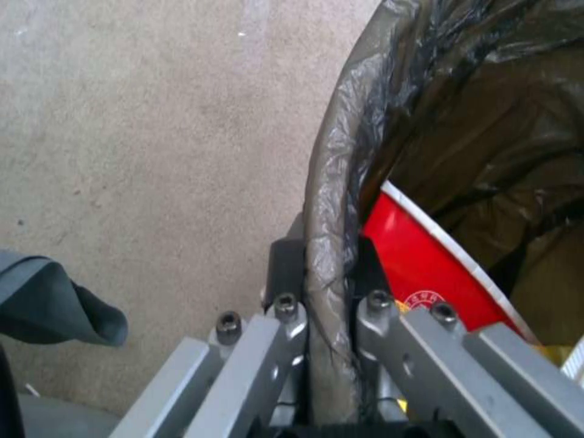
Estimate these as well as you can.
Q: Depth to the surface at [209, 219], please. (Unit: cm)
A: 45.0 cm
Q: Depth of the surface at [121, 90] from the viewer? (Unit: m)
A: 0.474 m
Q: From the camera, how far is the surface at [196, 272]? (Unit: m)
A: 0.425 m
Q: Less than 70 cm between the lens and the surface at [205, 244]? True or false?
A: true
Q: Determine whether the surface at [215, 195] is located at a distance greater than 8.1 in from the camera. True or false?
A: true
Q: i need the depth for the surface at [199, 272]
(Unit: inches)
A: 16.8 in
